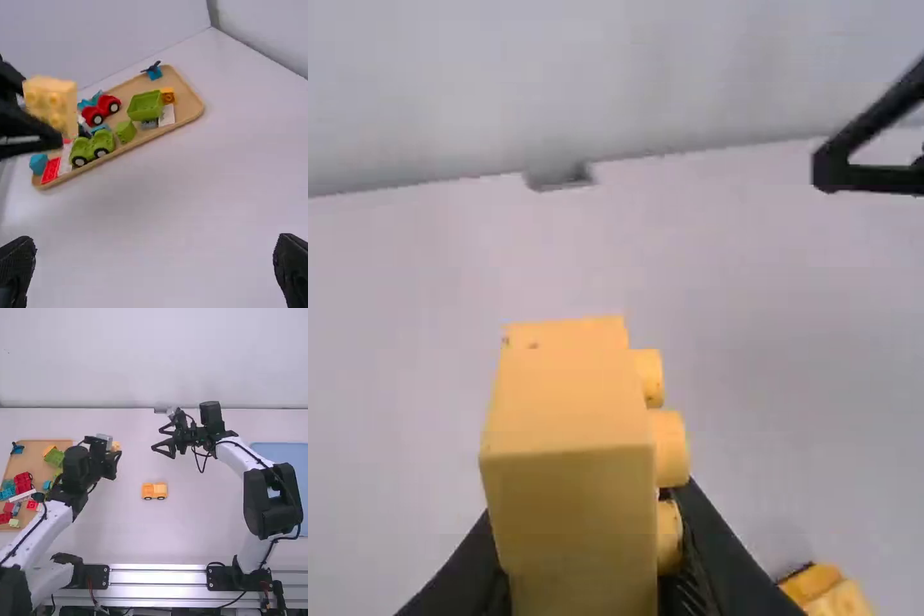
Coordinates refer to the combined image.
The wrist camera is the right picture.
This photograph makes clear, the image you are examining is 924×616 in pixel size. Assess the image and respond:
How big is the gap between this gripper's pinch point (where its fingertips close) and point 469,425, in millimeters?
229

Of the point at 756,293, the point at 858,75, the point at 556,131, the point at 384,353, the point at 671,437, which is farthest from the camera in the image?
the point at 858,75

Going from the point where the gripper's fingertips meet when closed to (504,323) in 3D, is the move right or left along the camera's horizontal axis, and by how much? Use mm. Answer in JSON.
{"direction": "left", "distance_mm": 76}

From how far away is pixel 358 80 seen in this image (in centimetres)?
36.5

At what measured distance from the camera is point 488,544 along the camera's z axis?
6.4cm

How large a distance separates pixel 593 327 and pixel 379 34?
37.6 cm

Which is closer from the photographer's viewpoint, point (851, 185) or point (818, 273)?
point (851, 185)

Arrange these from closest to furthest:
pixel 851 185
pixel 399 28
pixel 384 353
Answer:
pixel 851 185, pixel 384 353, pixel 399 28

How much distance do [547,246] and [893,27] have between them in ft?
1.512

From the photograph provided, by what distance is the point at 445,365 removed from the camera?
325 millimetres

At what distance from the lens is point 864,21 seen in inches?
20.79

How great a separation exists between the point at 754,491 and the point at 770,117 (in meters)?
0.436

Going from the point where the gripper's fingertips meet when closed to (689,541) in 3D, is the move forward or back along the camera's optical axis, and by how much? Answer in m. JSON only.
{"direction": "back", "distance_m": 0.029}

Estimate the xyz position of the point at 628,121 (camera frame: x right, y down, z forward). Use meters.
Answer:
(0.012, -0.186, 0.501)

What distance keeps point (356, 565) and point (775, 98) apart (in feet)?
1.874

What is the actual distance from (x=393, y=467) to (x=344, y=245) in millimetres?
183

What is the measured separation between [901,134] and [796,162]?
0.661 feet

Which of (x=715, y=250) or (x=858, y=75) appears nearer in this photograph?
(x=715, y=250)

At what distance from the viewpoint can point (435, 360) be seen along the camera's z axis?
1.069 feet

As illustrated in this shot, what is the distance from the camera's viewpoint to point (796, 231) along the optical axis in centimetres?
49.1

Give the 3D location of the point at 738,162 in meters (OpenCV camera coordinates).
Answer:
(0.132, -0.157, 0.547)

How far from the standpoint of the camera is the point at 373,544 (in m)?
0.253

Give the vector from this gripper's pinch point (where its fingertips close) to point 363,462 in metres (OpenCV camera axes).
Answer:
(-0.140, 0.053, 0.182)

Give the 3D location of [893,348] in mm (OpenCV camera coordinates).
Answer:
(229, 33, 421)

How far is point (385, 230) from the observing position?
38.6 centimetres

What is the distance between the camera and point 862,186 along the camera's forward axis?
204 millimetres

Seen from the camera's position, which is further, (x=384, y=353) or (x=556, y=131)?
(x=556, y=131)
